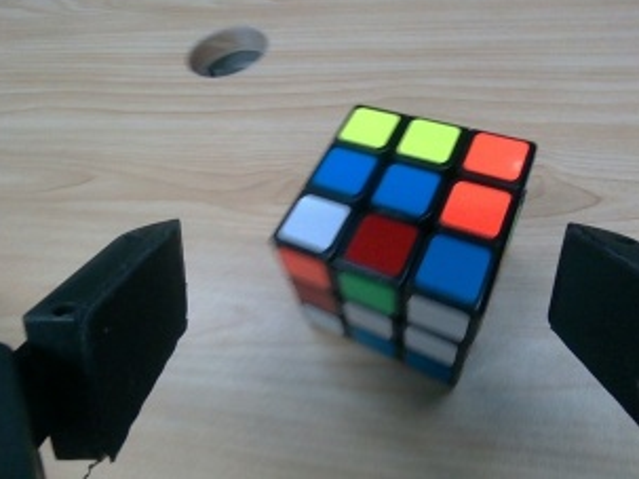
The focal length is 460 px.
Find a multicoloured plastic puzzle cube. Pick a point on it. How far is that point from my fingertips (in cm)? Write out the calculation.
Where the fingertips would meet: pixel (358, 252), depth ~ 11.2 cm
Multicoloured plastic puzzle cube: pixel (393, 233), depth ~ 11.5 cm
Forward = object depth - fingertip depth = 11.5 - 11.2 = 0.3 cm
Right of the fingertips ~ 0.9 cm
Down from the fingertips ~ -0.5 cm
Straight-line distance = sqrt(forward**2 + right**2 + down**2) = sqrt(0.3**2 + 0.9**2 + (-0.5)**2) = 1.1 cm
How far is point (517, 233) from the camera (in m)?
0.173
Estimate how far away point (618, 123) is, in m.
0.194
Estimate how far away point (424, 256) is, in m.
0.109
